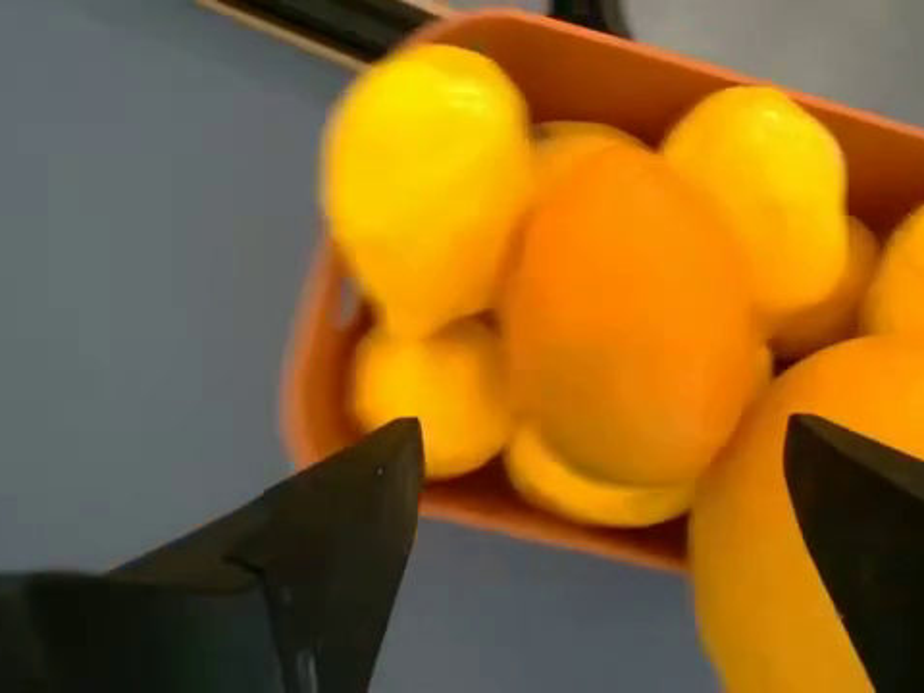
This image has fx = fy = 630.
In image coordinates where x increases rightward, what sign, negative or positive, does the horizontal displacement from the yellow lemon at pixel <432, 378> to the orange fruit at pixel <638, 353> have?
positive
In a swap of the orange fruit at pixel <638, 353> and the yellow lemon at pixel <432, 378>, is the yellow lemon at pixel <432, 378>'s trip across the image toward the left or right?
right
